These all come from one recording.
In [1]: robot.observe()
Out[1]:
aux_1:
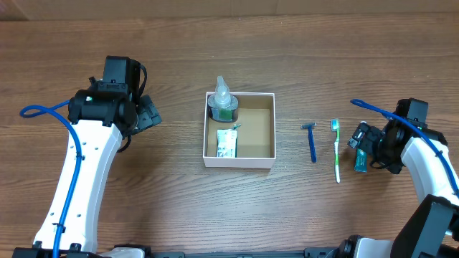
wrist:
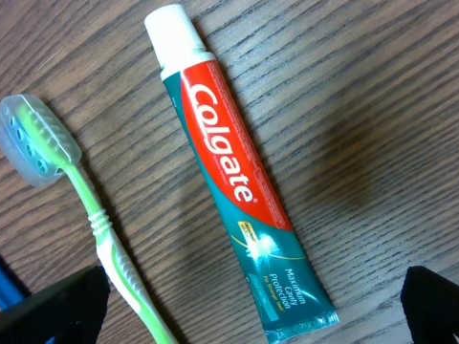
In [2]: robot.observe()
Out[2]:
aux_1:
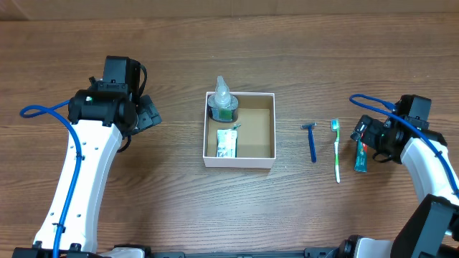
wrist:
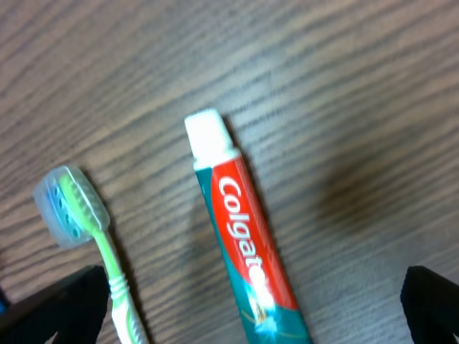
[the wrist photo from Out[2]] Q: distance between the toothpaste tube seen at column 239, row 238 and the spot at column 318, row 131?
That's roughly 5.9 cm.

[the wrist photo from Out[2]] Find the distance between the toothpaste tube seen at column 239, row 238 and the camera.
It's 13.0 cm away.

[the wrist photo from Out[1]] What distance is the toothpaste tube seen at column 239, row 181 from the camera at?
It's roughly 11.7 cm from the lens.

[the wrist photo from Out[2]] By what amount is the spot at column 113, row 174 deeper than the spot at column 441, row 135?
I'd say 3.3 cm.

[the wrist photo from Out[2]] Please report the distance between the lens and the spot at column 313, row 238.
Approximately 14.2 cm.

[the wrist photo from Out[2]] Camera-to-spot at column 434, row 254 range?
13.2 cm.

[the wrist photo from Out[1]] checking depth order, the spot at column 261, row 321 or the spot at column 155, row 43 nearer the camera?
Looks like the spot at column 155, row 43.

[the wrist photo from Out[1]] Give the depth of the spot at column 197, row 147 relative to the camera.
The spot at column 197, row 147 sits about 11.8 cm away.

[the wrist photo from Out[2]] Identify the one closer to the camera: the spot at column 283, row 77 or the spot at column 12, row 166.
It looks like the spot at column 283, row 77 is nearer.

